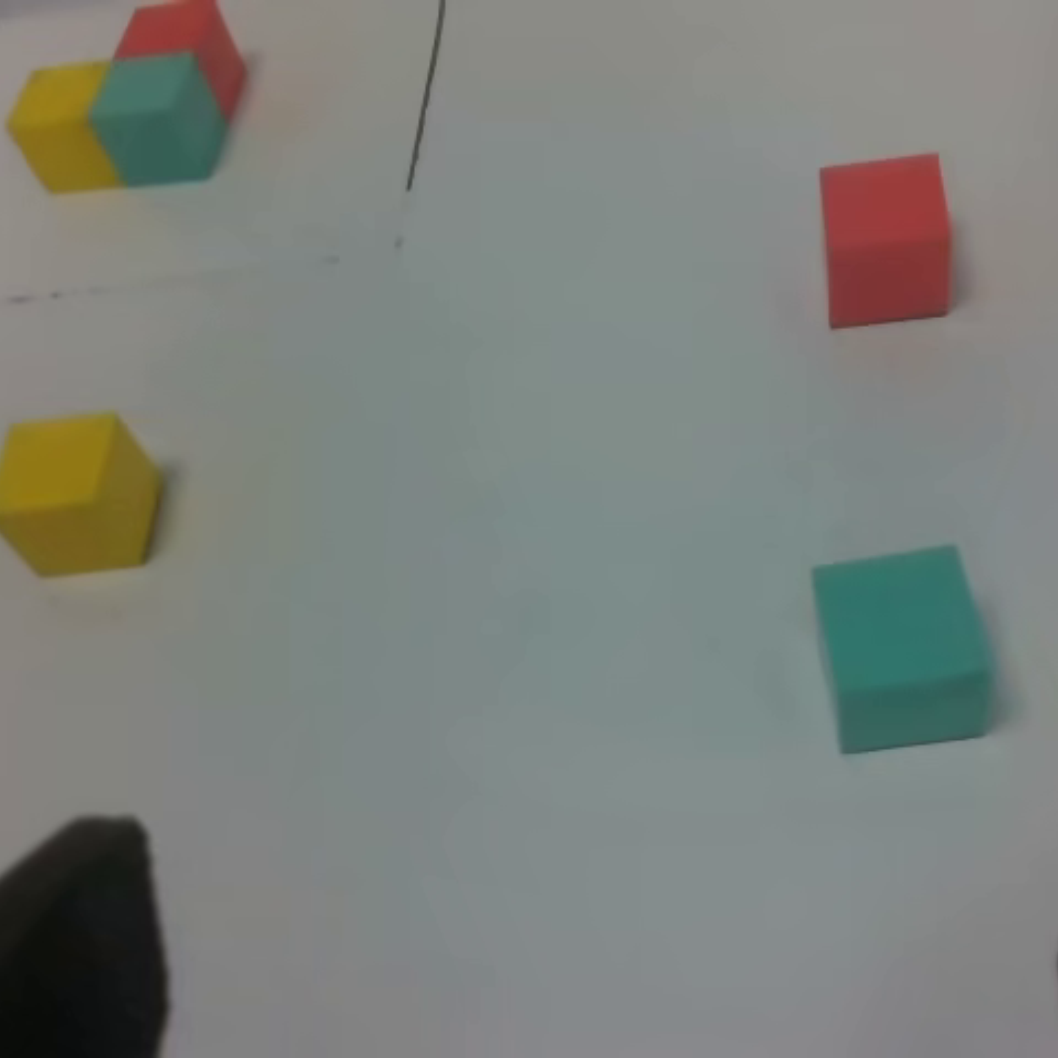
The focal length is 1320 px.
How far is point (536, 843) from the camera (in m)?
0.385
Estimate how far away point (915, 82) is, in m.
0.554
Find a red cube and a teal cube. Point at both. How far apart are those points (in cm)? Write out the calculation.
Red cube: at (887, 239), depth ≈ 44.6 cm
Teal cube: at (904, 646), depth ≈ 36.0 cm
Offset in the image plane ≈ 13.0 cm
Depth offset = 44.6 − 36.0 = 8.6 cm
Distance = √(offset in the image plane² + depth offset²) = √(13.0² + 8.6²) = 15.6 cm
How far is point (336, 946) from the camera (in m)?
0.378
